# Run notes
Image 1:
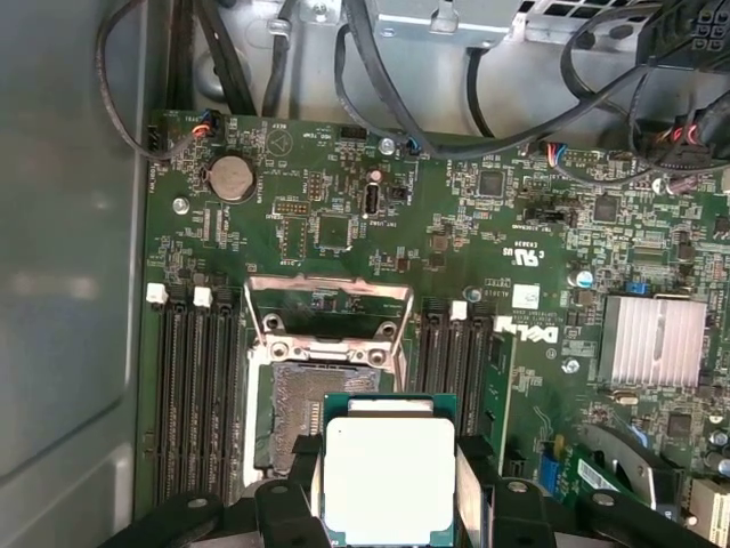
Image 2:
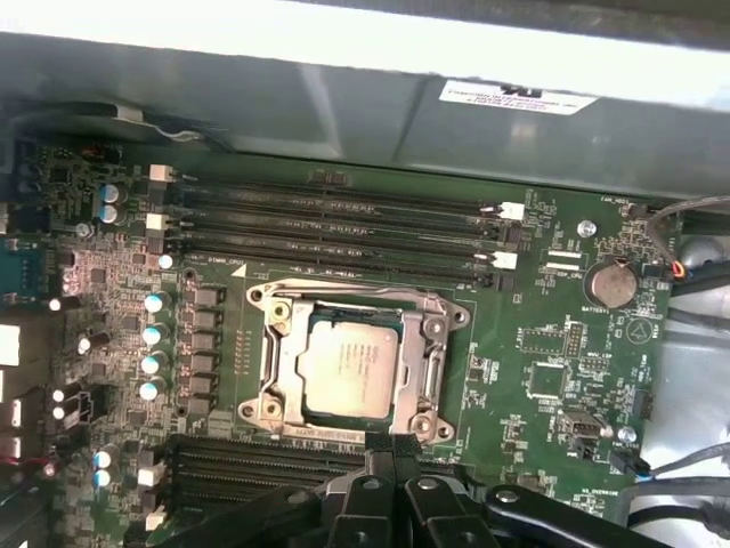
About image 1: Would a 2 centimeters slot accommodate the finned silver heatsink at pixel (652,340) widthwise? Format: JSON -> {"estimate": false}
